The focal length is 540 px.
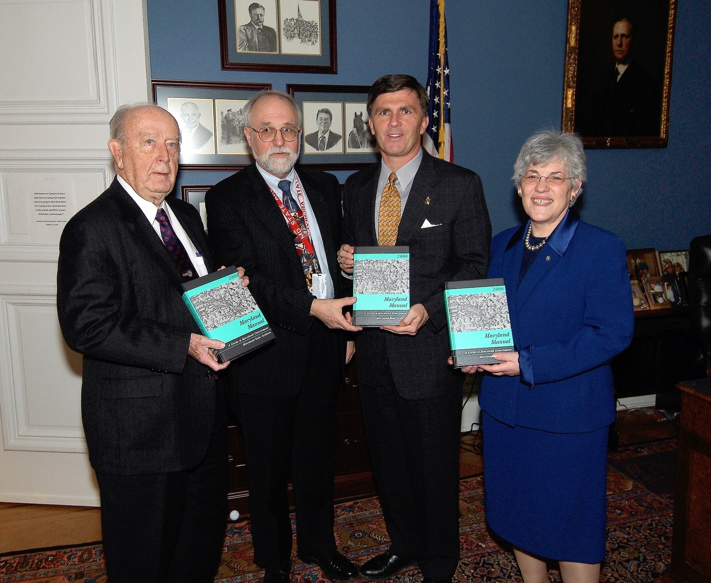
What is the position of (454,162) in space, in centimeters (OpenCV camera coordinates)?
(65, -85, 356)

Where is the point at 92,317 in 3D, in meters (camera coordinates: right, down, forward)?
(-0.76, 0.07, 1.56)

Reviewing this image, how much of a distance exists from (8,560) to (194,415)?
64.8 inches

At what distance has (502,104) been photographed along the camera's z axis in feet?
11.9

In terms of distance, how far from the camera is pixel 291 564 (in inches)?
98.5

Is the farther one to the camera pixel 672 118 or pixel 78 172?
pixel 672 118

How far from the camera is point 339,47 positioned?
326 cm

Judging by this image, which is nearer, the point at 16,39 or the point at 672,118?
the point at 16,39

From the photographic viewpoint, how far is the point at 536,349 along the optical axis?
1.74m

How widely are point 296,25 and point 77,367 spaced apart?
232 centimetres

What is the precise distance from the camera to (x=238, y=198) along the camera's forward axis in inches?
83.6

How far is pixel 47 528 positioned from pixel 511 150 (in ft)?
11.7

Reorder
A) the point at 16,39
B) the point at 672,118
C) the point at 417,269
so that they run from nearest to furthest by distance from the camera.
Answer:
1. the point at 417,269
2. the point at 16,39
3. the point at 672,118

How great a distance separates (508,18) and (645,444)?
2944 mm

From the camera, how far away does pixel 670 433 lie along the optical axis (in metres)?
3.78

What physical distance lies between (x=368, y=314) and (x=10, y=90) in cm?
236

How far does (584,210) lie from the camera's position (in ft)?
12.8

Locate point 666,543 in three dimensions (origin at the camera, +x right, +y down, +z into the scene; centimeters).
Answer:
(147, 120, 258)

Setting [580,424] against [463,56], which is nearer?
[580,424]

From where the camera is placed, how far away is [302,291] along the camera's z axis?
2084 millimetres

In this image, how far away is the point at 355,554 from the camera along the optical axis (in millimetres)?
2570

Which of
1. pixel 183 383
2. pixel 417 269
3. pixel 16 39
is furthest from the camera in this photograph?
pixel 16 39

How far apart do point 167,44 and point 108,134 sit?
1.99 feet
